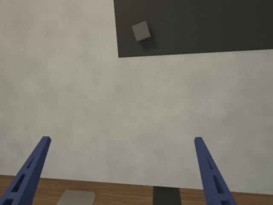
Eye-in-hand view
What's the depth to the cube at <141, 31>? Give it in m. About 0.30 m
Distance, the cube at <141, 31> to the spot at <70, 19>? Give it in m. About 0.14 m
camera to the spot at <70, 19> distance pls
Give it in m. About 0.33 m
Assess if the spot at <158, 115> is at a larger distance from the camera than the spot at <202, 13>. Yes
